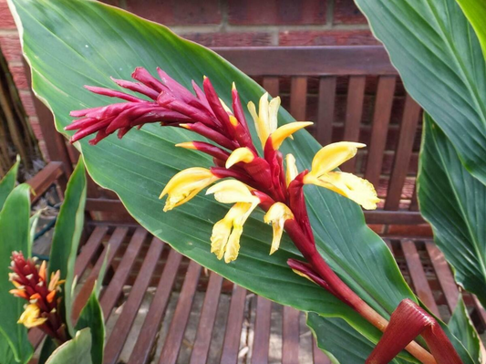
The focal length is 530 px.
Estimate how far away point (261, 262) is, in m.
0.796
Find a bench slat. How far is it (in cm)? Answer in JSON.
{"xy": [403, 153], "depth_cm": 128.5}
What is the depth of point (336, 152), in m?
0.674
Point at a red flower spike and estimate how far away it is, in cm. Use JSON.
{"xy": [37, 296], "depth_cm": 90.5}
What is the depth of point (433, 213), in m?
0.952
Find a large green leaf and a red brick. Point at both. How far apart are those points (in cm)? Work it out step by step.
Large green leaf: at (69, 236), depth: about 98.3 cm
Red brick: at (327, 37), depth: about 125.6 cm
Offset in the image plane: about 68.8 cm
Depth offset = 125.6 - 98.3 = 27.3 cm
Distance = sqrt(offset in the image plane^2 + depth offset^2) = sqrt(68.8^2 + 27.3^2) = 74.0 cm
